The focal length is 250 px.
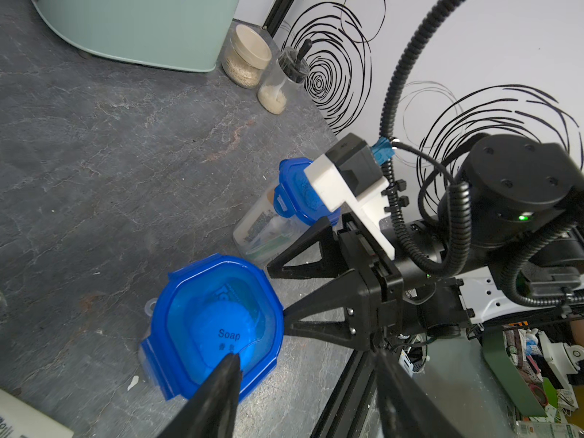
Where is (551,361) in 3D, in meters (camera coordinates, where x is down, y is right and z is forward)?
(0.526, 1.028, 0.895)

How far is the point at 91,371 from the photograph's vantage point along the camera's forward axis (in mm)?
223

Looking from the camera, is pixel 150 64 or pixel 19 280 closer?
pixel 19 280

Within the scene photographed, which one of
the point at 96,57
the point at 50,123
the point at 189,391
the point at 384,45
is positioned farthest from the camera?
the point at 384,45

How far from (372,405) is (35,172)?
50.6cm

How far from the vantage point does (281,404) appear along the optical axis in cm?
30.1

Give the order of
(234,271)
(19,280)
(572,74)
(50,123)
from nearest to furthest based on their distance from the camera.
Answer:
(234,271), (19,280), (50,123), (572,74)

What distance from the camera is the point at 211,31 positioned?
0.39 m

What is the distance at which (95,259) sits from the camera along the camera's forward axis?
260mm

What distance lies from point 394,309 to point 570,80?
2.003ft

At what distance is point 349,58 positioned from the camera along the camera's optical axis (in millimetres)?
664

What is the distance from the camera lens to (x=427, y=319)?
1.347ft

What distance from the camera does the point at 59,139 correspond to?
0.29 m

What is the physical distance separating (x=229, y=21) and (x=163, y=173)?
0.817ft

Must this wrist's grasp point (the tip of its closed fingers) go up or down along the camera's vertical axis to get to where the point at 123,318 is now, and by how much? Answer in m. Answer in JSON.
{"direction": "down", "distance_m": 0.041}

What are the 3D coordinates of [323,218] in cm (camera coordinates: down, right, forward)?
(0.0, 3.4, 25.3)

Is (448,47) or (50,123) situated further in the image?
(448,47)

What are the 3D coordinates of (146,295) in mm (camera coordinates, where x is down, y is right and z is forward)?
(77, -155, 272)

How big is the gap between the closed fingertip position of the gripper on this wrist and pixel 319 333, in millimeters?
107

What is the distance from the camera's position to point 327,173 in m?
0.16

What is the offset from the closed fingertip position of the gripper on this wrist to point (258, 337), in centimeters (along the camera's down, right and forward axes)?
(2.4, -2.8, 7.3)

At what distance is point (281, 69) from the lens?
490 mm

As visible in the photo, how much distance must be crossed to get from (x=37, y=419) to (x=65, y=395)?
26 millimetres

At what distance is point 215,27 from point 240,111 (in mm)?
132

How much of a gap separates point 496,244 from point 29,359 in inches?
14.71

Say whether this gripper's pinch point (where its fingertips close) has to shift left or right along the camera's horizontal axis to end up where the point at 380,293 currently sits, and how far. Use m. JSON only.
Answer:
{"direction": "right", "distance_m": 0.057}

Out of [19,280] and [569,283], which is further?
[19,280]
